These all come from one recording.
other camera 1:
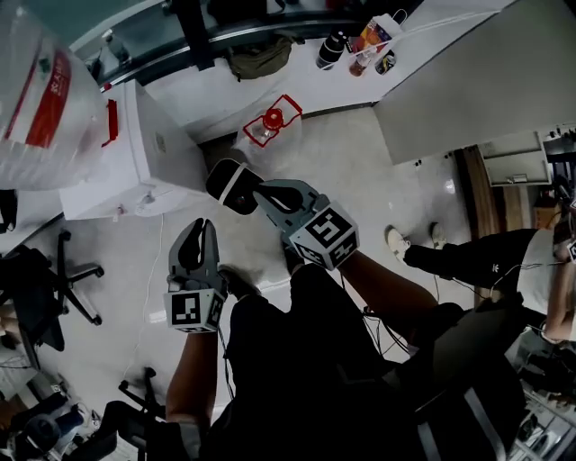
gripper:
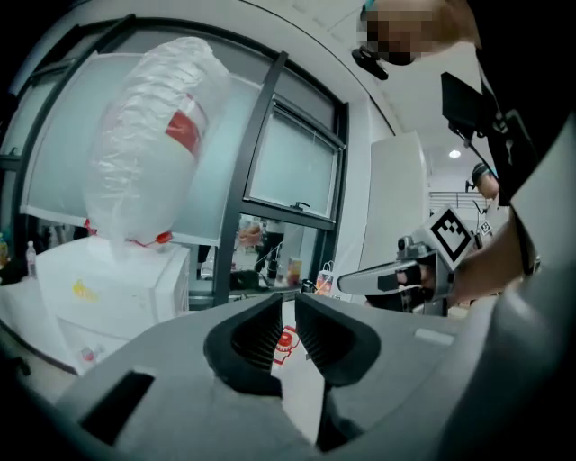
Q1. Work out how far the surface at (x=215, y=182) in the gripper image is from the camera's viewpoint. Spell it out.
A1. twenty-eight inches

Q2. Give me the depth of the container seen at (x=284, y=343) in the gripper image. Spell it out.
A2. eighteen inches

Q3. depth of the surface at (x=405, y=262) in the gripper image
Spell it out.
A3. six inches

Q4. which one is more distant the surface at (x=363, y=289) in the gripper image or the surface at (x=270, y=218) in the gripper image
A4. the surface at (x=270, y=218) in the gripper image

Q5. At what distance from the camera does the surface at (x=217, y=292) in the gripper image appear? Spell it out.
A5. twenty-seven inches

